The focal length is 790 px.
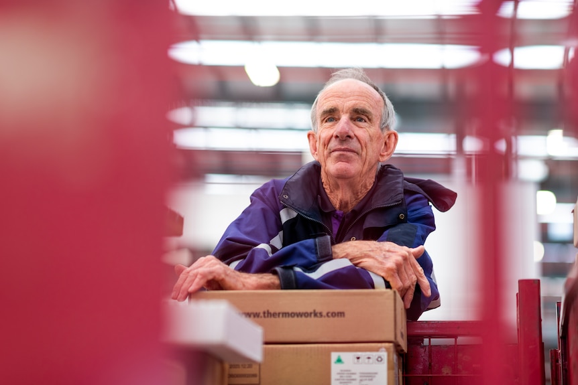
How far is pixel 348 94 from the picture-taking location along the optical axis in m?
3.16

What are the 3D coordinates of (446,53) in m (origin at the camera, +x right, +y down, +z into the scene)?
(1.85, -1.64, 9.28)

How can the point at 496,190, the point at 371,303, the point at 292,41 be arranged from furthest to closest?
the point at 292,41
the point at 371,303
the point at 496,190

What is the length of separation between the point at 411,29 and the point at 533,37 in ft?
4.47

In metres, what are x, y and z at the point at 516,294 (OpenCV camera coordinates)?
(0.69, 0.31, 2.38)

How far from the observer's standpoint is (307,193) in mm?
2857

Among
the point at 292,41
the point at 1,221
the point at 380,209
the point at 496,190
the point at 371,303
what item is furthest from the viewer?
the point at 292,41

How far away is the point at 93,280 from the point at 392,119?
9.03 ft

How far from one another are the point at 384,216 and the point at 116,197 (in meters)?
2.10

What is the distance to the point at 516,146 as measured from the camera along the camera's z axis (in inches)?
56.2

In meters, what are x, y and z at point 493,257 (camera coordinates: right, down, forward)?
(0.27, 0.09, 1.05)

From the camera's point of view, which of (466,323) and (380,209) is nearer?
(466,323)

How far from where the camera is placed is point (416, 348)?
242 cm

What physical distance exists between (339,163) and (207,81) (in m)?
7.68

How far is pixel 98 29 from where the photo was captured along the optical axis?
2.45ft

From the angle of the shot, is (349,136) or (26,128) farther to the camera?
(349,136)

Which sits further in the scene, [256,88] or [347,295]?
[256,88]

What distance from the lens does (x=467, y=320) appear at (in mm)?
2395

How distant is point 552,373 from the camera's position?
241cm

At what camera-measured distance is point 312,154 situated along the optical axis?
325 centimetres

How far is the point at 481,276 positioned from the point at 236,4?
26.3 feet

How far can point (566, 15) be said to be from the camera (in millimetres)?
8461

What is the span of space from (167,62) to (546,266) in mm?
17439
